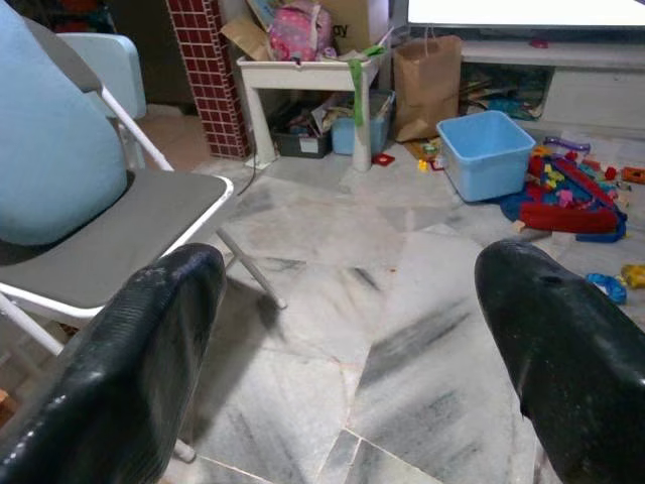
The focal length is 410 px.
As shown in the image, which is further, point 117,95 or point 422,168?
point 422,168

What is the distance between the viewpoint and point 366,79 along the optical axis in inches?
51.19

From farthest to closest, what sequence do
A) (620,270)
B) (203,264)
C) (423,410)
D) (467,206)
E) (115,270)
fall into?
(467,206)
(620,270)
(423,410)
(115,270)
(203,264)

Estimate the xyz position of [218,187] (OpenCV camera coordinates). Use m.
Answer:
(-0.208, -0.107, 0.790)

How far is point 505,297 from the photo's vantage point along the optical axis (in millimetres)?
86

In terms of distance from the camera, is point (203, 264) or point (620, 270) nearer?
point (203, 264)

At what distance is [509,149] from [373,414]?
0.831 metres

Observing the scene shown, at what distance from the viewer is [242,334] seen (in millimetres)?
1012

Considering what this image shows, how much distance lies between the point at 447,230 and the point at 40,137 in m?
1.015

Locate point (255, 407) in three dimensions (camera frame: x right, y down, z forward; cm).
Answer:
(-15.0, 35.0, 86.5)

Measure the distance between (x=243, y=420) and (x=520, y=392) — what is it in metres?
0.866

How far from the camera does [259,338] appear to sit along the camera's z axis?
997 millimetres

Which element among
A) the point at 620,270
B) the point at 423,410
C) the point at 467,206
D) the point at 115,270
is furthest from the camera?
the point at 467,206

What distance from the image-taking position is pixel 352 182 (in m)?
1.467

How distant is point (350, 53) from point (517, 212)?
723mm

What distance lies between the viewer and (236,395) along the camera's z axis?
89.1 cm

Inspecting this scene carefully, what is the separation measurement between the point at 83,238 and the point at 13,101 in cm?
23.4

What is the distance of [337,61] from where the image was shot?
128.9 cm

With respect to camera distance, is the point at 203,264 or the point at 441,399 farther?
the point at 441,399

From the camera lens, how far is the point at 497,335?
9.0 cm

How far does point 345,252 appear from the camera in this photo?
1200 mm

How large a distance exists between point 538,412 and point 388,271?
106.0 centimetres

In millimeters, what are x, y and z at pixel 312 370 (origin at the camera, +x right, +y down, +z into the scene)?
(-30, 288, 920)
